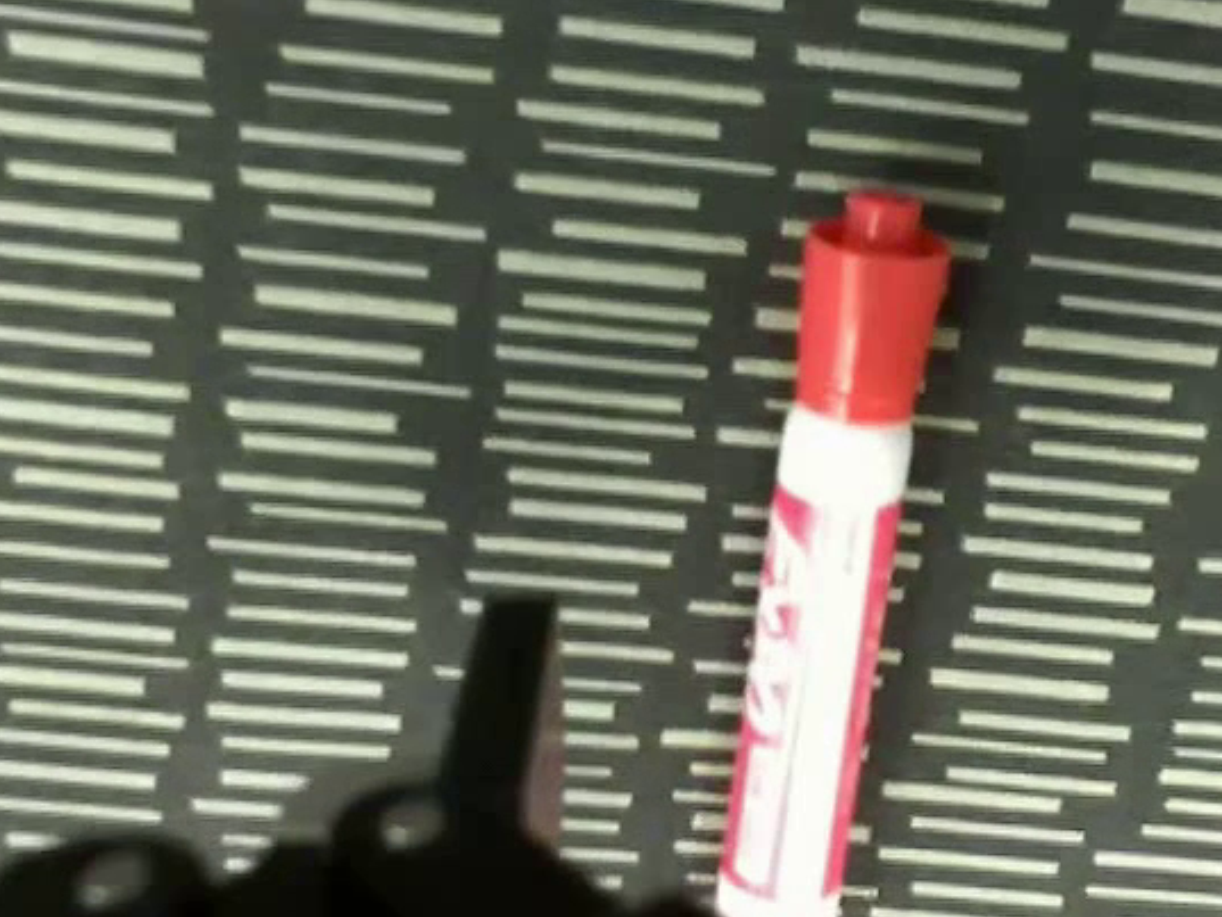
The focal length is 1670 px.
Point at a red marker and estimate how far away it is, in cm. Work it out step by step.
Location: (874, 265)
Edge pixels: (761, 571), (887, 593)
Size in pixels = √((887 − 761)² + (593 − 571)²) = 128 px
True size ≈ 1.7 cm
Distance = focal length × true size ÷ size in pixels = 1670 × 1.7 ÷ 128 = 22.2 cm
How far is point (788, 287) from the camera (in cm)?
22.5
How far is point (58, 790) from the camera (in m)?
0.256
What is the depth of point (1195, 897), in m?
0.271
